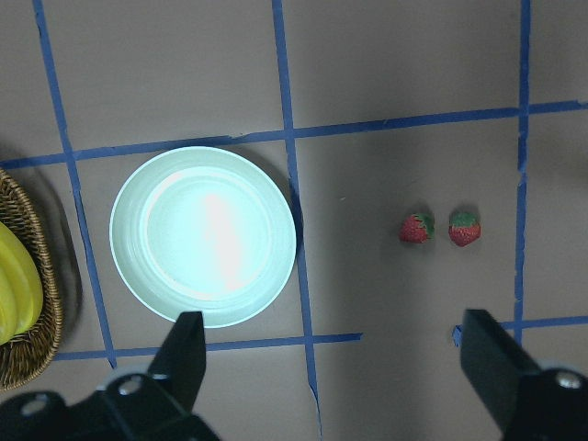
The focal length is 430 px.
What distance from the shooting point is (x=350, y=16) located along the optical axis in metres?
0.413

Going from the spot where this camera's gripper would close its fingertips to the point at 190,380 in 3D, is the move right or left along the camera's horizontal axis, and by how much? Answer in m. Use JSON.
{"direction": "left", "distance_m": 0.044}

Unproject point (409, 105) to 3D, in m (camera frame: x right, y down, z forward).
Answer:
(0.108, -0.114, 0.431)

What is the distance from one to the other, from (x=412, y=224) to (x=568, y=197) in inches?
6.72

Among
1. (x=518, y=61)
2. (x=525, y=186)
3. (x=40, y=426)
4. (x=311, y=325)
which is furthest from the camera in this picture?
(x=311, y=325)

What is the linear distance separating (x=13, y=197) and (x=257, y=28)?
1.019 ft

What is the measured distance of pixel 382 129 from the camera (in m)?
0.438

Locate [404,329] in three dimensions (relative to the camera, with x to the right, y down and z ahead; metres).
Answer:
(0.118, 0.126, 0.491)

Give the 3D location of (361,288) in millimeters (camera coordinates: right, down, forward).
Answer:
(67, 78, 480)

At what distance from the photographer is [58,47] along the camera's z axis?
0.428 meters

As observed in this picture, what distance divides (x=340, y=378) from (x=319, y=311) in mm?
90

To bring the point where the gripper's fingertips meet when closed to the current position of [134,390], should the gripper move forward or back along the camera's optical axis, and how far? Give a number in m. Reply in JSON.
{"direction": "back", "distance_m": 0.062}

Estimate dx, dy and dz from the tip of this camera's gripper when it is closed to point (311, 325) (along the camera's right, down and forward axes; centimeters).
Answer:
(0.1, 8.4, 33.3)

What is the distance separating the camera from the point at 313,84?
0.429 metres

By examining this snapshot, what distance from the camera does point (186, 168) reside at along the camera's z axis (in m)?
0.441

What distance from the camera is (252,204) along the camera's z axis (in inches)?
17.80

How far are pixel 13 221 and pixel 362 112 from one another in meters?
0.387

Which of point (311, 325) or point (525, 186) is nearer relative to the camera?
point (525, 186)

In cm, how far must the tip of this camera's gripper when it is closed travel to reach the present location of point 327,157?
30.5

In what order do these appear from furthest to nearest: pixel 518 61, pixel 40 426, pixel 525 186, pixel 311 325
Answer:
pixel 311 325
pixel 525 186
pixel 518 61
pixel 40 426

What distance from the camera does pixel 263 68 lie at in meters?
0.427

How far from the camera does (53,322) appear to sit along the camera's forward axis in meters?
0.465

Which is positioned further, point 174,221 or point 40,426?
point 174,221

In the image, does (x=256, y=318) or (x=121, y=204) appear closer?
(x=121, y=204)

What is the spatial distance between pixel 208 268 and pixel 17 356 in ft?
0.820

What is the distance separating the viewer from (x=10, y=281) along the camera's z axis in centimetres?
43.3

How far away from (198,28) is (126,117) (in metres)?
0.117
